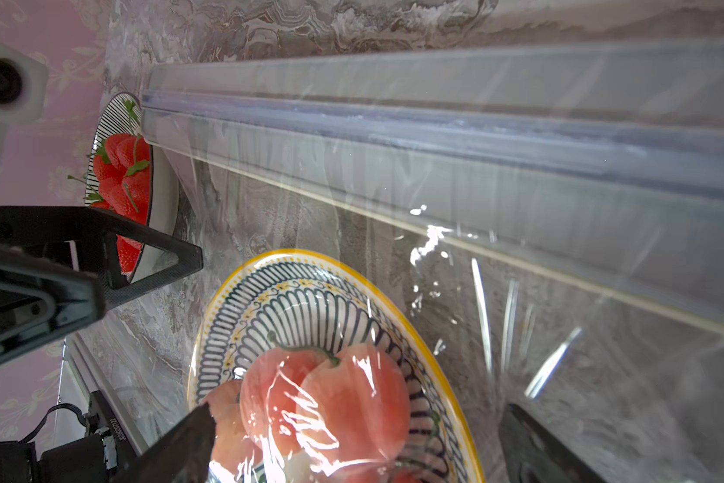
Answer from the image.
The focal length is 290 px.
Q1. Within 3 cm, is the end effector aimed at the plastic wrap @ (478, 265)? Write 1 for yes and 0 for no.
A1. 0

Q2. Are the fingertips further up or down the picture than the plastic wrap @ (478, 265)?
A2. Down.

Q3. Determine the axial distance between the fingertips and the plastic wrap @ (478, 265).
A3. Approximately 5.8 cm.

